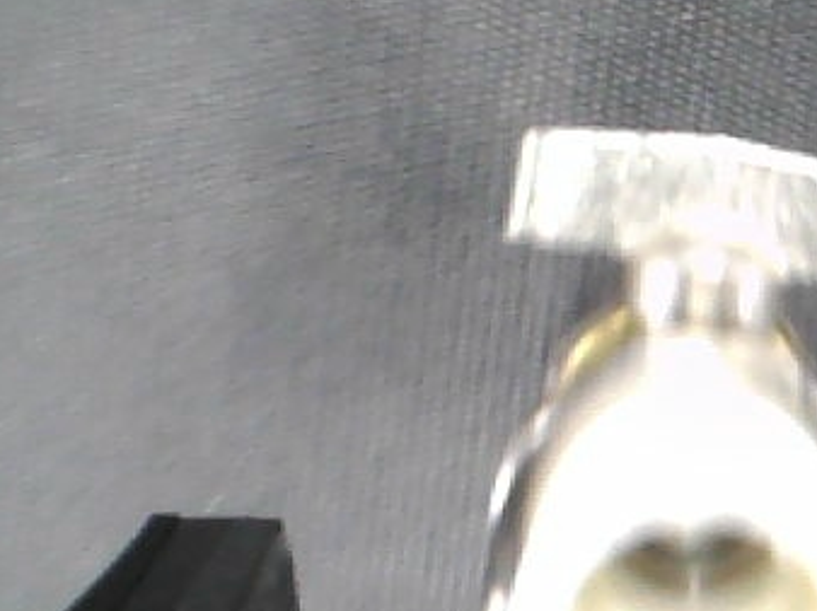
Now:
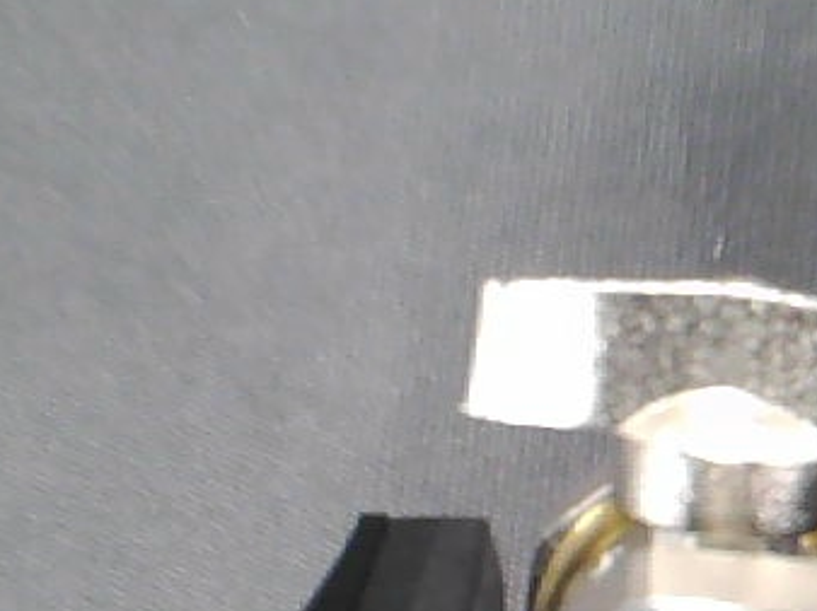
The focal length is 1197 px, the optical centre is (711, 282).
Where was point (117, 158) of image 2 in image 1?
out of view
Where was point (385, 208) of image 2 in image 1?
out of view
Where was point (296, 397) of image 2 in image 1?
[15, 114]
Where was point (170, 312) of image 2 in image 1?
out of view
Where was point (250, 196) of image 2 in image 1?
out of view
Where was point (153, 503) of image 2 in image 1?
out of view
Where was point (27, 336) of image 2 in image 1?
out of view
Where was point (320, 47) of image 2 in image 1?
out of view
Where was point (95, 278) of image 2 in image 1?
out of view
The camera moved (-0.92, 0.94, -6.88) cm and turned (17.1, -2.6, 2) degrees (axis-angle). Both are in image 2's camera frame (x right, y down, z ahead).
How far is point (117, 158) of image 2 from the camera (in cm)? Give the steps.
In image 1: out of view, so can't triangulate
Depth: about 26.5 cm
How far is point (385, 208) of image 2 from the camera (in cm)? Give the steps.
In image 1: out of view, so can't triangulate
Depth: about 26.4 cm
